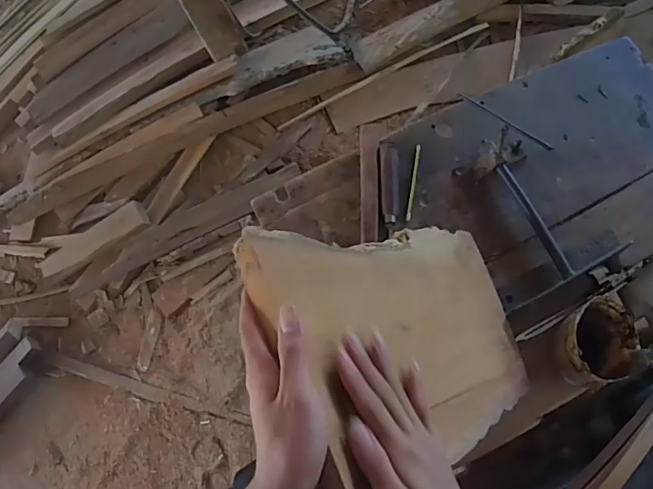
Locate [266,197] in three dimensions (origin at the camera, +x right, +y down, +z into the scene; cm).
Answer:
(-10.3, -8.2, 85.9)

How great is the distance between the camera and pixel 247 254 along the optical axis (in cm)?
39.4

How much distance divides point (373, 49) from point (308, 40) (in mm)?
247

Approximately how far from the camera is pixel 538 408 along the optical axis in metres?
0.708

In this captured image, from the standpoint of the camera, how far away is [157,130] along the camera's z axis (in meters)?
1.776

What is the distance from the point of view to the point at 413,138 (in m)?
0.862

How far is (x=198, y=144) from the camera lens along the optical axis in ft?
6.003

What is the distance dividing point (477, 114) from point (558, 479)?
2.090 ft

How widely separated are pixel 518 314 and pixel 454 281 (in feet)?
0.524

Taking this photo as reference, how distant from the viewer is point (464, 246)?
0.735 meters

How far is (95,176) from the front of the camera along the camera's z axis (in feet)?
5.993

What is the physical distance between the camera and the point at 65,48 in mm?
2084

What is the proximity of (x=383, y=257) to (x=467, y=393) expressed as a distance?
0.179 metres

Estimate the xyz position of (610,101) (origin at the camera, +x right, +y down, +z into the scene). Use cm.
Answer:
(56.5, -29.3, 84.6)

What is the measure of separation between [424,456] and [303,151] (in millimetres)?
1526

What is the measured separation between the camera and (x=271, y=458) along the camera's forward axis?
0.324 m

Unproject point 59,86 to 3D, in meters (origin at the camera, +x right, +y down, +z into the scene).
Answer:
(-1.181, -0.758, 1.971)
